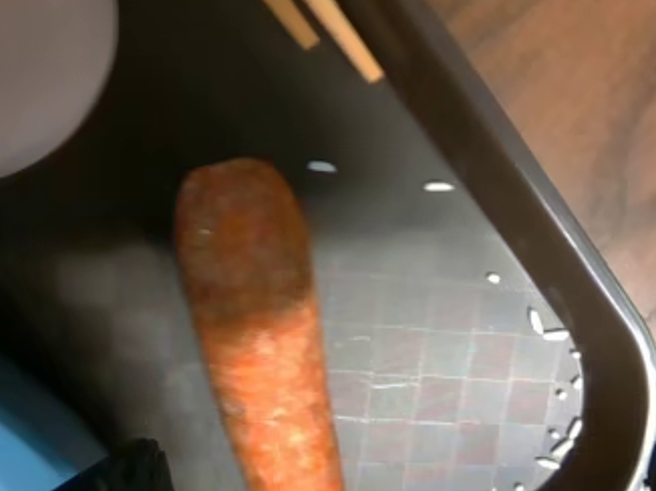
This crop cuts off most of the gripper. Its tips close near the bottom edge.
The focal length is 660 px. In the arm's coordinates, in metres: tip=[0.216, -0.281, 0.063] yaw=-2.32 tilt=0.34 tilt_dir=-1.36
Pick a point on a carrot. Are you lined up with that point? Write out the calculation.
Carrot: pixel (238, 220)
Going straight down, the gripper lands at: (347, 327)
Offset right in the picture ≈ -0.024 m
Offset up in the picture ≈ 0.032 m
Picture right, in the arm's axes = (cos(yaw), sin(yaw)) = (cos(-2.32), sin(-2.32)) = (-0.681, -0.732)
Picture up, in the arm's axes = (-sin(yaw), cos(yaw)) = (0.732, -0.681)
Move = offset right × picture right + offset up × picture up = -0.024 × (-0.681, -0.732) + 0.032 × (0.732, -0.681) = (0.040, -0.004) m
Goal = tip + move = (0.216, -0.281) + (0.040, -0.004) = (0.256, -0.285) m
Distance to move = √(0.040² + (-0.004)²) = 0.040 m
Lined up (within 0.02 m)? 0.040 ≥ 0.02, so no
